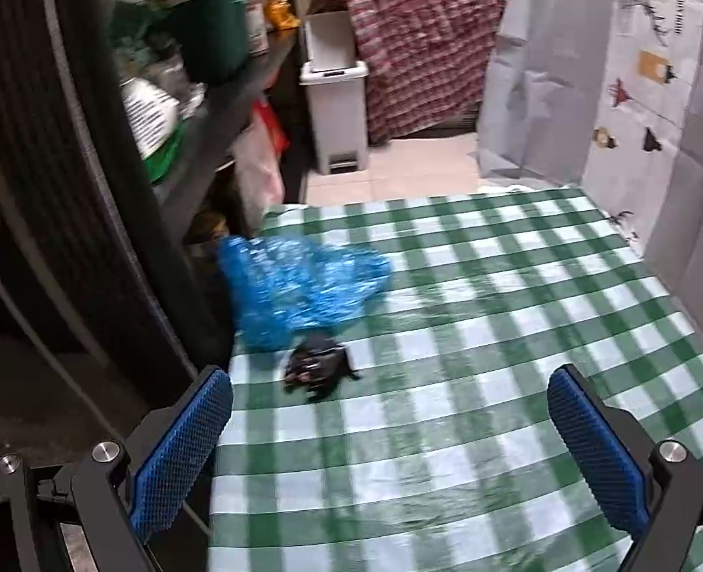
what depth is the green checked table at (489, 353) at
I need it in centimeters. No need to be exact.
33 centimeters
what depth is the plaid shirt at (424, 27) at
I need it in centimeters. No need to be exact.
107 centimeters
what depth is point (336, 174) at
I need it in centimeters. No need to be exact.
122 centimeters
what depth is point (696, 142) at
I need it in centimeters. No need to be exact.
48 centimeters
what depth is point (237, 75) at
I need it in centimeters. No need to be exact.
59 centimeters
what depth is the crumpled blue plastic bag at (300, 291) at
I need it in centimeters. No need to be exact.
37 centimeters
